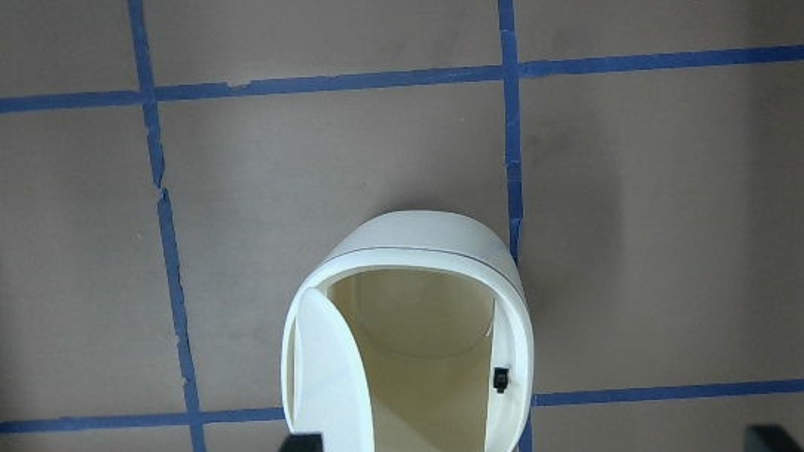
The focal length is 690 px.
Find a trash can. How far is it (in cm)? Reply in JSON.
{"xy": [407, 359], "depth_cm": 48.8}
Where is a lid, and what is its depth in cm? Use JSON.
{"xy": [324, 391], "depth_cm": 31.6}
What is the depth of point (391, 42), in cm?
45.0
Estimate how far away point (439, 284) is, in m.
0.479
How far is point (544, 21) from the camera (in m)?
0.447
